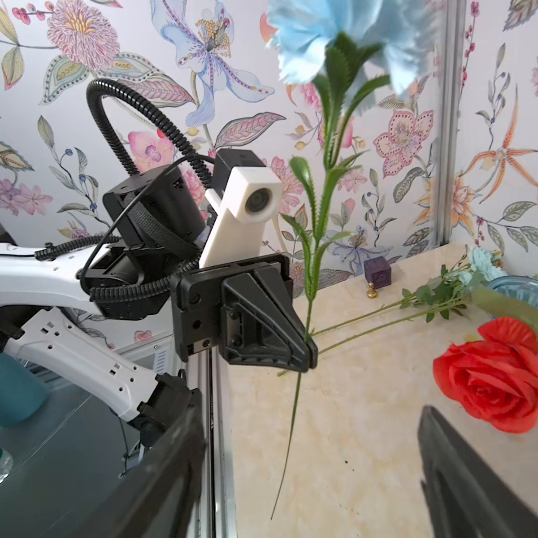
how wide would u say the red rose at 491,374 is Approximately 71mm.
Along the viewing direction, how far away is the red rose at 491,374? Roughly 235mm.
